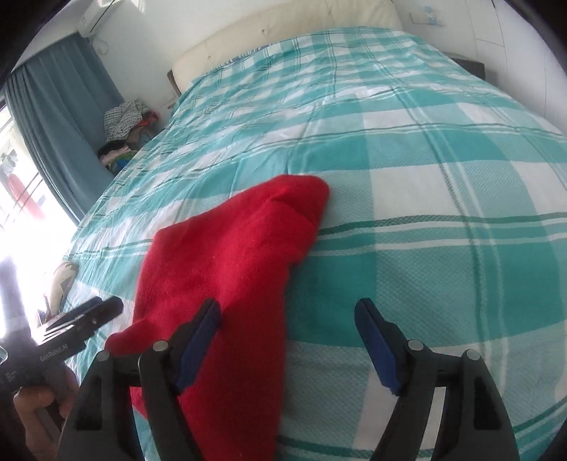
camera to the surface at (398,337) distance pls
Approx. 0.075 m

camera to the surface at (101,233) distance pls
Approx. 0.477 m

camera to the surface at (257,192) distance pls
Approx. 0.206 m

